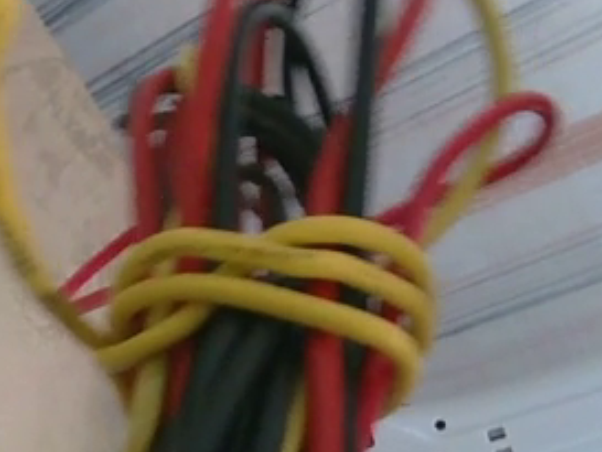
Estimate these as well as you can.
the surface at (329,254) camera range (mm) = 95
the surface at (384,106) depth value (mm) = 720
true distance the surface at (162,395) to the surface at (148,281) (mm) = 14
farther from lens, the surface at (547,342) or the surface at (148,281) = surface at (547,342)
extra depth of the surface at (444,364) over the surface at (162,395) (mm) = 730
